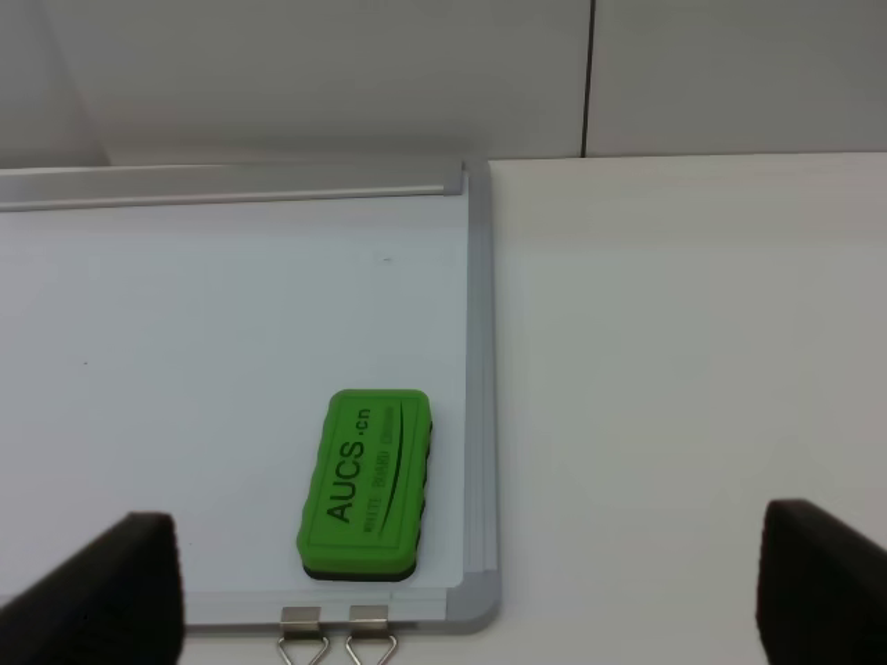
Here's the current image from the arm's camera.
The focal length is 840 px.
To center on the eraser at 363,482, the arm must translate left.
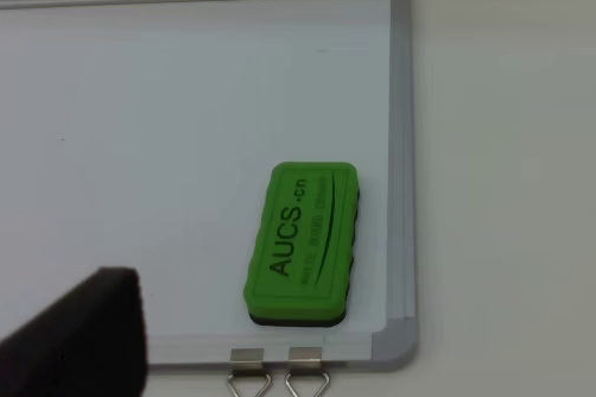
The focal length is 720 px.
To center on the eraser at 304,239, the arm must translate left.
